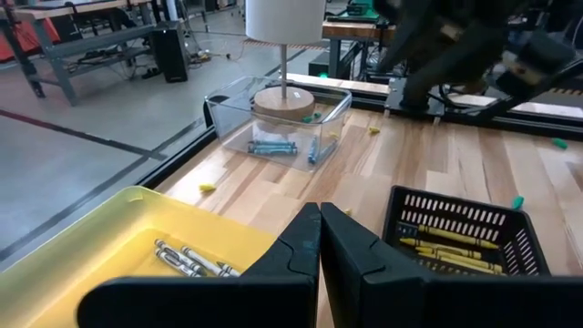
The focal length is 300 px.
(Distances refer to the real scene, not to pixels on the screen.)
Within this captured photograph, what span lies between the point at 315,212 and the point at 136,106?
3.364 m

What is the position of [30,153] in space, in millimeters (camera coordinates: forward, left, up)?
(2264, 2038, 101)

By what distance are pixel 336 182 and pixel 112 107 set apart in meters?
3.191

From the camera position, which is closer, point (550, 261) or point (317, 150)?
point (550, 261)

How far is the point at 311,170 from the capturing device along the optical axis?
521 millimetres

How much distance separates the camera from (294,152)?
1.703 feet

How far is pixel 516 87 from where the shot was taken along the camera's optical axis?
253mm

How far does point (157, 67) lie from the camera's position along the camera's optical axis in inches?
147.98

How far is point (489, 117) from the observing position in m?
0.629

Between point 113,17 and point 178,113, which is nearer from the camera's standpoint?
point 178,113

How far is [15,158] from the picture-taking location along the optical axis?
221.8cm

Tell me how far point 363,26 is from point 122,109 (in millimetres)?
2442

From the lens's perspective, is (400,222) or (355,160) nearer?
(400,222)

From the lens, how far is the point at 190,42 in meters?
4.538

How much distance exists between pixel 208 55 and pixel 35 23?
1979 mm

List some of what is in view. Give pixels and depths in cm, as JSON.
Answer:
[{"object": "crayons", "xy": [187, 261], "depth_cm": 35.1}]

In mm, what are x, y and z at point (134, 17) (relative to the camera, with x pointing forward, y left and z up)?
(3528, 1920, 1796)

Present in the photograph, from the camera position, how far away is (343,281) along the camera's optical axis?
0.243 ft
